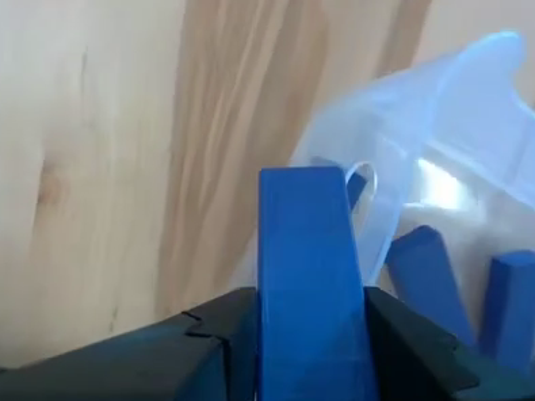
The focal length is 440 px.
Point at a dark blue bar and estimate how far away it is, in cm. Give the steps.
Location: (305, 298)
Opposite edges: (259, 321), (365, 316)
Span in pixels = sqrt((365 - 259)**2 + (321 - 316)**2) = 106 px
Real span ~ 2.3 cm
Depth = focal length * real span / span in pixels = 440 * 2.3 / 106 = 9.5 cm
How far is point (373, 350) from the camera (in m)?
0.093
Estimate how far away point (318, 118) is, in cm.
20.0
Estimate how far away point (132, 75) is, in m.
0.183
